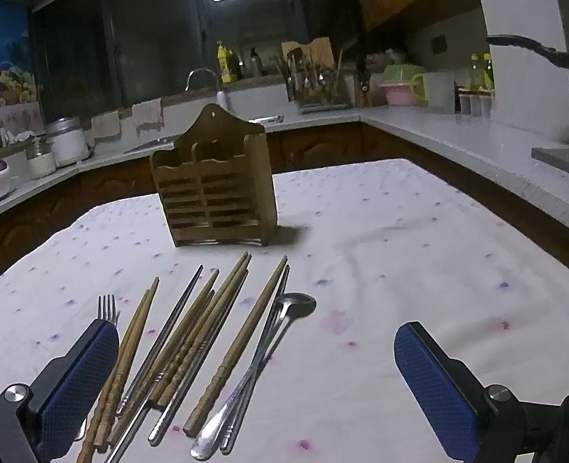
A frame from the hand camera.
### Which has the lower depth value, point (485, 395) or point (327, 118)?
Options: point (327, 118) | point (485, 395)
point (485, 395)

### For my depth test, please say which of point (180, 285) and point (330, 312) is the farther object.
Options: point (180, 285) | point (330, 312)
point (180, 285)

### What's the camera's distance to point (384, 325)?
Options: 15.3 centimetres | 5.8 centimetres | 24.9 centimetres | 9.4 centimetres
24.9 centimetres

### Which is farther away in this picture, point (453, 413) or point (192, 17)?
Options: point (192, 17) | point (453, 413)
point (192, 17)

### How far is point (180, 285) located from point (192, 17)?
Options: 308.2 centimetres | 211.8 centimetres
211.8 centimetres

